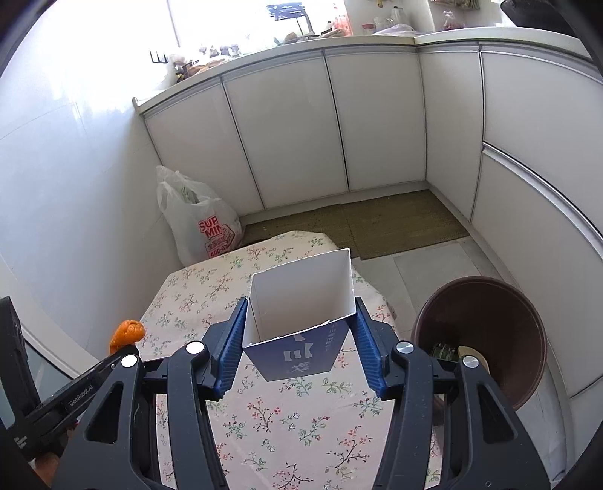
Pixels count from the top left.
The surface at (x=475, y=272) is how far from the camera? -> 0.642 m
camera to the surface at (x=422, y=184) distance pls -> 1.034 m
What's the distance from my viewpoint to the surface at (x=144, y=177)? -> 0.755 m
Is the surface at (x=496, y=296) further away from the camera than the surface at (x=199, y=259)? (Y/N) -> N
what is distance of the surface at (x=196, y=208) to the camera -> 0.833 m
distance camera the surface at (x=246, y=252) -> 0.581 m
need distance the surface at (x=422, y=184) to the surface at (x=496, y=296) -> 0.866 m
